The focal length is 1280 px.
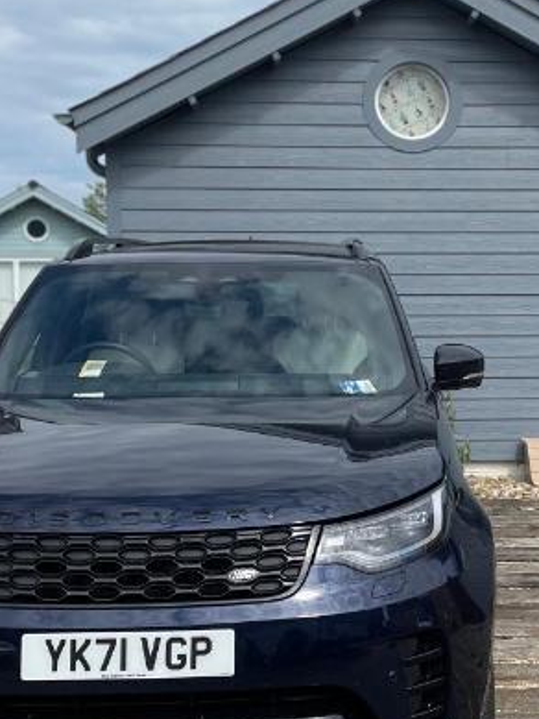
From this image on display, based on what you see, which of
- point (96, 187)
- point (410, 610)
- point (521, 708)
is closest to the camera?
point (410, 610)

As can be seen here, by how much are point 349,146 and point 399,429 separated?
6725 mm

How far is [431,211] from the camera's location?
1019cm

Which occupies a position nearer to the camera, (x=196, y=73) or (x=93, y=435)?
(x=93, y=435)

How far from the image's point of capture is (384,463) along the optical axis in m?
3.41

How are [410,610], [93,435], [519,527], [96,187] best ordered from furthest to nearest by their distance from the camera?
1. [96,187]
2. [519,527]
3. [93,435]
4. [410,610]

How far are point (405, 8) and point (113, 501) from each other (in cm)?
773

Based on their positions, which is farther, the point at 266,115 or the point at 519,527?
the point at 266,115

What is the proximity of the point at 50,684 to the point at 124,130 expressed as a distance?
738 cm

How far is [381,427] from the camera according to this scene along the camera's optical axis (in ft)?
12.3

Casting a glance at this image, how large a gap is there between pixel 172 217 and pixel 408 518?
7274 millimetres

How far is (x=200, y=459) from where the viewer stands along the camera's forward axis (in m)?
3.43

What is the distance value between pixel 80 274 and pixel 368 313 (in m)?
1.10

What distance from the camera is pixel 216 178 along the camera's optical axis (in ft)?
33.6

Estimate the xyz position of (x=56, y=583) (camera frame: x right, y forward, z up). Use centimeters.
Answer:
(-51, 311, -53)

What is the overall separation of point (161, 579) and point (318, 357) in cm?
150

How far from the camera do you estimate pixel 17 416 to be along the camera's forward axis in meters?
4.00

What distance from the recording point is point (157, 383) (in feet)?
14.1

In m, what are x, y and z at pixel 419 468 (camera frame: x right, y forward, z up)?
(0.41, 3.42, -0.29)

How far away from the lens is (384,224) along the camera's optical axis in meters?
10.2

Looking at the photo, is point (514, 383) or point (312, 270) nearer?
point (312, 270)

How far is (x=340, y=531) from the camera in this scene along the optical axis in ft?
10.4

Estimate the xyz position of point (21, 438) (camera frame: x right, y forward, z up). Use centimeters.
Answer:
(-70, 371, -23)
